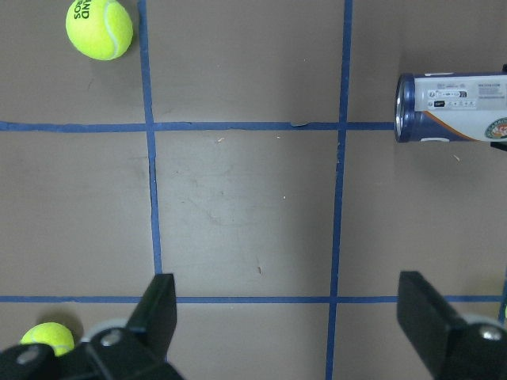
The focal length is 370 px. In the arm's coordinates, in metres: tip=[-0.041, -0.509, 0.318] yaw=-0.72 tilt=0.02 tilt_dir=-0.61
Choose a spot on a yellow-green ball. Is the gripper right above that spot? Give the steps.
Yellow-green ball: pixel (97, 24)
Spot straight below the gripper: (269, 168)
Error right in the image ≈ -0.176 m
Error up in the image ≈ 0.162 m
Image right, in the arm's axes = (cos(yaw), sin(yaw)) = (cos(-0.72), sin(-0.72)) = (0.752, -0.659)
Image up, in the arm's axes = (-sin(yaw), cos(yaw)) = (0.659, 0.752)
Move = error right × image right + error up × image up = -0.176 × (0.752, -0.659) + 0.162 × (0.659, 0.752) = (-0.026, 0.238) m
Target = tip + move = (-0.041, -0.509) + (-0.026, 0.238) = (-0.067, -0.271) m
Length of the move = √((-0.026)² + 0.238²) = 0.239 m
Lined up (within 0.02 m)? 0.239 ≥ 0.02, so no
